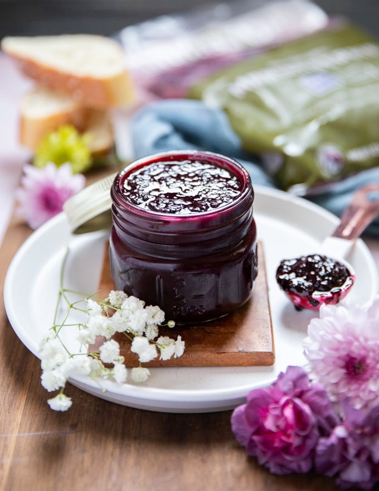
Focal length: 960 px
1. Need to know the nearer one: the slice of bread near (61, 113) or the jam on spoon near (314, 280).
jam on spoon
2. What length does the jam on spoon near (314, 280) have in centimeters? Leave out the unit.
4.3
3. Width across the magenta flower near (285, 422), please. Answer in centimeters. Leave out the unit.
4.5
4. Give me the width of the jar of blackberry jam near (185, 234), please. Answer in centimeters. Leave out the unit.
7.7
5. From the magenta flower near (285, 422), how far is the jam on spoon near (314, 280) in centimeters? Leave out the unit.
10.3
